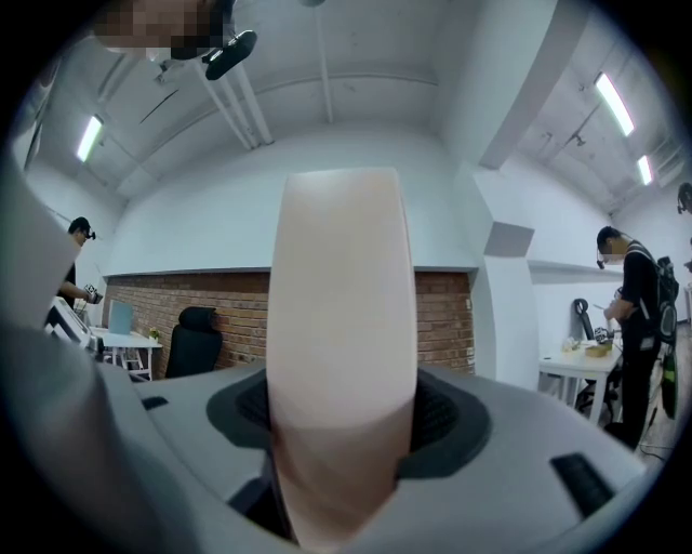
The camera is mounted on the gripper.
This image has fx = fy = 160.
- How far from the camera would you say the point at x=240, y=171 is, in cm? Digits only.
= 122.8
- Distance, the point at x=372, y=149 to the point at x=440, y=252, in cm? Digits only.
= 106.2
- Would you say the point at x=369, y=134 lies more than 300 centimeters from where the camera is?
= Nope
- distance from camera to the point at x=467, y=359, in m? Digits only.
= 0.847
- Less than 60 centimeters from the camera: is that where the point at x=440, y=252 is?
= Nope
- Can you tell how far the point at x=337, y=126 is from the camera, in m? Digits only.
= 1.362
